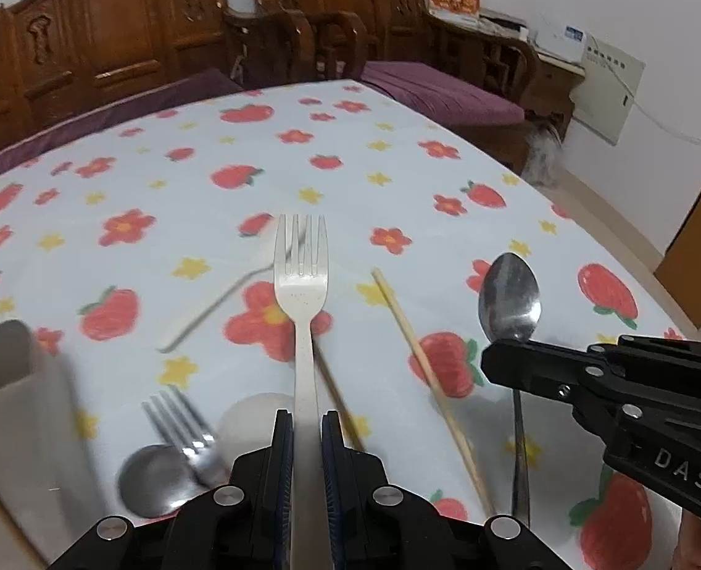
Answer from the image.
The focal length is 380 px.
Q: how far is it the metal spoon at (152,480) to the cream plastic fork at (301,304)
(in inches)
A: 5 inches.
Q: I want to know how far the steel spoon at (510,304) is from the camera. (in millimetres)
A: 154 millimetres.
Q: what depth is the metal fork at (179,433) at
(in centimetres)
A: 19 centimetres.
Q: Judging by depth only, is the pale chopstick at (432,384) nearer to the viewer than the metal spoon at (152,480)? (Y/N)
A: N.
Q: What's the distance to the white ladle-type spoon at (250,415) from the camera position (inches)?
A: 8 inches.
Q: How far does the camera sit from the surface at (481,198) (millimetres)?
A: 396 millimetres.
